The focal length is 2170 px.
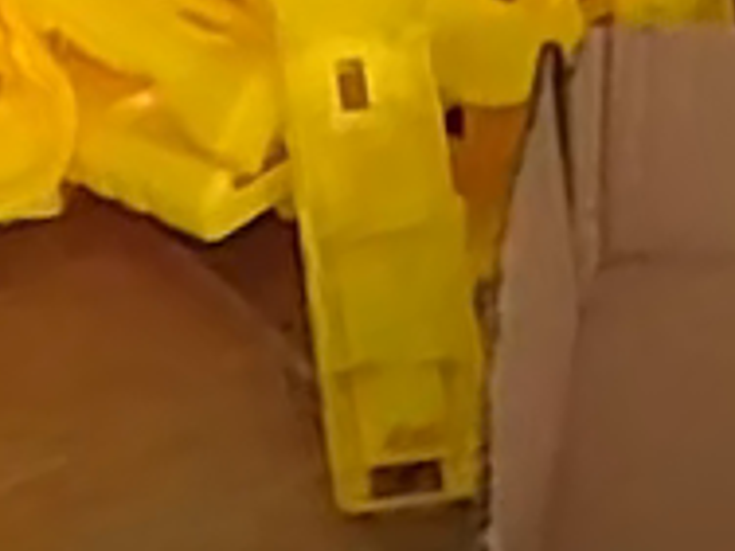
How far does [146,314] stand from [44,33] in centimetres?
8.5

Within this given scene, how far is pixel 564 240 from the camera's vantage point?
57.3 cm

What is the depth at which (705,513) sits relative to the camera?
0.529 meters

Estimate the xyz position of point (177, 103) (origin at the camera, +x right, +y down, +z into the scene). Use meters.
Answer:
(-0.051, -0.047, 0.598)

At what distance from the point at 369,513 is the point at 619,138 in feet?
0.408

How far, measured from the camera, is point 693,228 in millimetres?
591

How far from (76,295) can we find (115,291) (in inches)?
0.44

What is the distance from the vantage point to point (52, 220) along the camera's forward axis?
2.163 feet

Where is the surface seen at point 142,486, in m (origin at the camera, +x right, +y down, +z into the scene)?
(-0.057, 0.054, 0.570)

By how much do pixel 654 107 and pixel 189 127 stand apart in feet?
0.412

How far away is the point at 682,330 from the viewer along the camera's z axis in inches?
21.62

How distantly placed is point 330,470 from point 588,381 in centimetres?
6.9

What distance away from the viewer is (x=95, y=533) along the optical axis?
21.94 inches

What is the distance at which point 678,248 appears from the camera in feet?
1.946

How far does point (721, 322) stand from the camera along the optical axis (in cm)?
54.5

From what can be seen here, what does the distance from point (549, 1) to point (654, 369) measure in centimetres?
13.6

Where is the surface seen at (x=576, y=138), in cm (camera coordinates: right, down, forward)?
(5.5, -3.6, 56.9)

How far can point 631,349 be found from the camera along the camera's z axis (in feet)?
1.815
